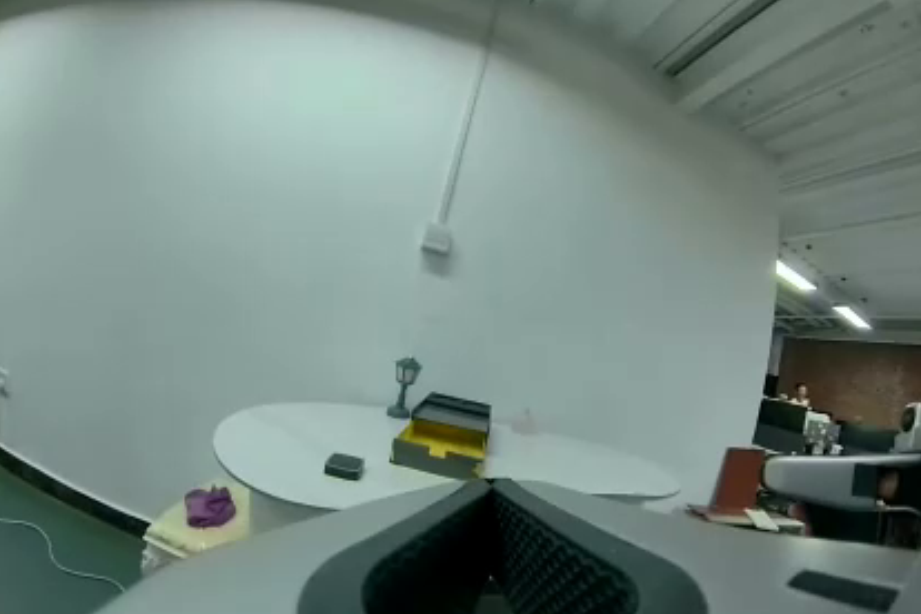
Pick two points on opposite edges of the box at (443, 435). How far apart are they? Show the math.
Actual size ≈ 20.5 cm
Edges: (407, 427), (485, 445)
Apparent size = √((485 - 407)² + (445 - 427)²) = 80 px
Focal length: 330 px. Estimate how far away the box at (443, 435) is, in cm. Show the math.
Distance = focal length × actual size / apparent size = 330 × 20.5 / 80 = 84.6 cm
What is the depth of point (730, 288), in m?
1.55
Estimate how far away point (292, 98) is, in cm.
98.0
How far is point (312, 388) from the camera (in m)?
1.00
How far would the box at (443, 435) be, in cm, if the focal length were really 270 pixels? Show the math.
Distance = focal length × actual size / apparent size = 270 × 20.5 / 80 = 69.2 cm
